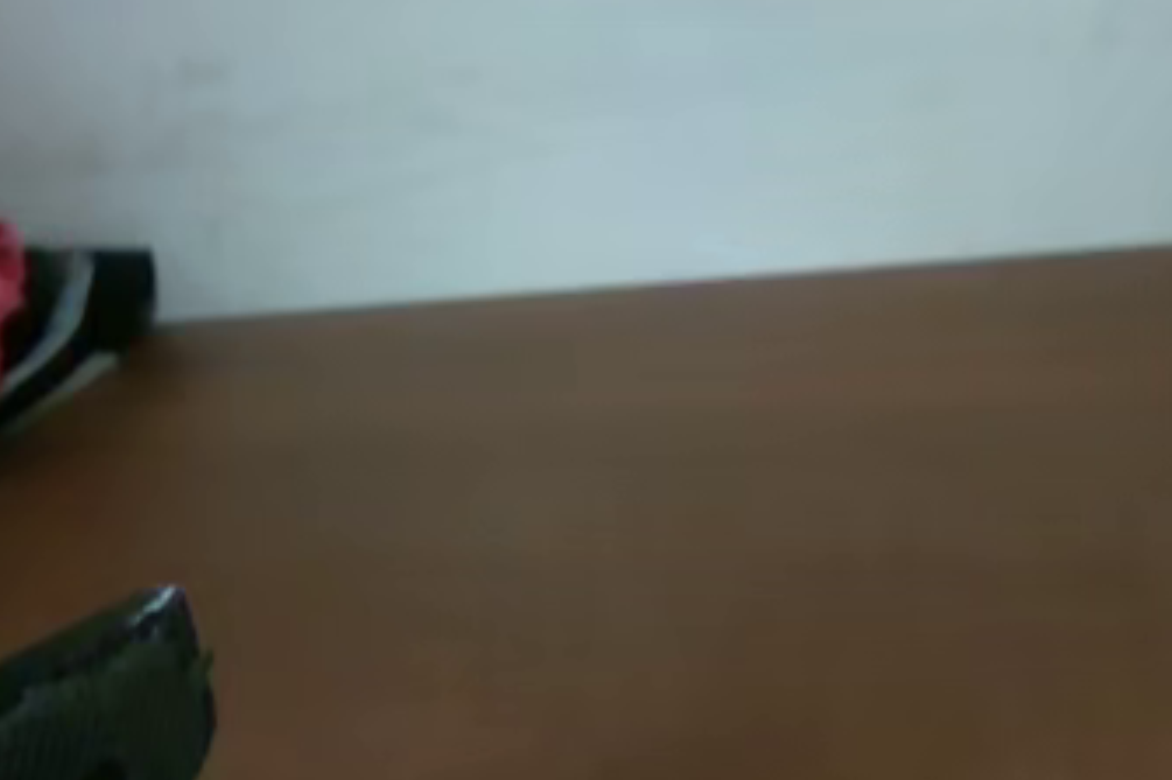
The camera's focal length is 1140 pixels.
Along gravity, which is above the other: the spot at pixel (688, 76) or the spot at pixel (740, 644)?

spot at pixel (688, 76)

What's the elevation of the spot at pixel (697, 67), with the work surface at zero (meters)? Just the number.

0.132

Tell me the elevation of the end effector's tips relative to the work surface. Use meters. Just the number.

0.211

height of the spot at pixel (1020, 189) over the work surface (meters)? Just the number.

0.040

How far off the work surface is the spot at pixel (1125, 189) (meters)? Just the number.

0.034

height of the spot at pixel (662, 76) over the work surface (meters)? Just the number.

0.129

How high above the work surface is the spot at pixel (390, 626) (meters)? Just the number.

0.000

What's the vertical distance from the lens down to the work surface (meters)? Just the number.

0.277

